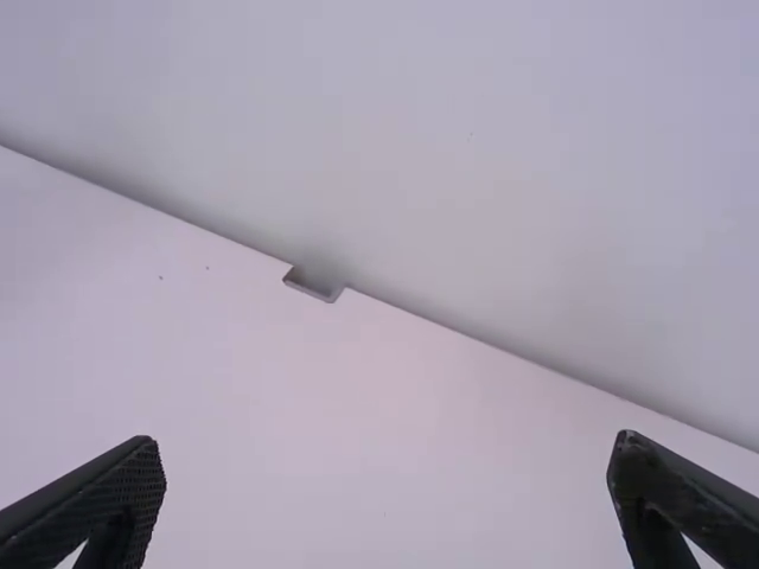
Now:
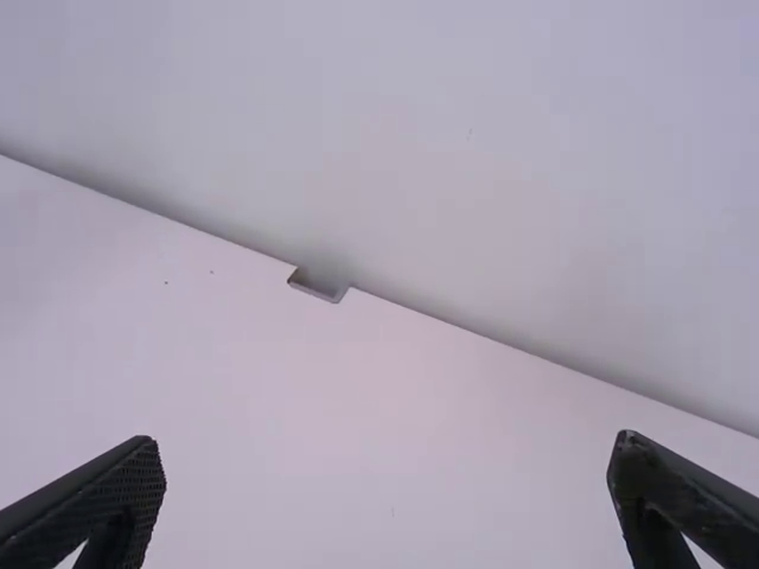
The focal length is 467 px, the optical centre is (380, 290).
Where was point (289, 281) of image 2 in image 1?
[285, 279]
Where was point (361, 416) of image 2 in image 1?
[354, 417]
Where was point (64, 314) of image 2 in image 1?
[58, 307]
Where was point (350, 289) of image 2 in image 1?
[345, 289]
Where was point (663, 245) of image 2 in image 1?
[660, 254]
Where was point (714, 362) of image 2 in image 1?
[707, 371]
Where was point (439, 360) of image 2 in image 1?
[434, 363]
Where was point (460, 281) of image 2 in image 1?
[457, 284]
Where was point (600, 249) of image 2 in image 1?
[597, 256]
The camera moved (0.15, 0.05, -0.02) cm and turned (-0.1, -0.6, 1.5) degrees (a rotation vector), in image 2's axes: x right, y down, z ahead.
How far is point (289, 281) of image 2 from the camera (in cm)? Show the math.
Same point in image 1: (285, 279)
Lens distortion: small
Corrected for the turn = (285, 279) rotated by (0.1, 0.6, -1.5) degrees = (290, 281)
Parallax in x = 290 - 289 = 1 px, too small to triangulate
Estimated depth: about 52.5 cm
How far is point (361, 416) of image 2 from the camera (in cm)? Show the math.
Same point in image 1: (354, 417)
Lens distortion: small
Corrected for the turn = (354, 417) rotated by (0.1, 0.6, -1.5) degrees = (362, 417)
Parallax in x = 362 - 361 = 1 px, too small to triangulate
Estimated depth: about 41.3 cm
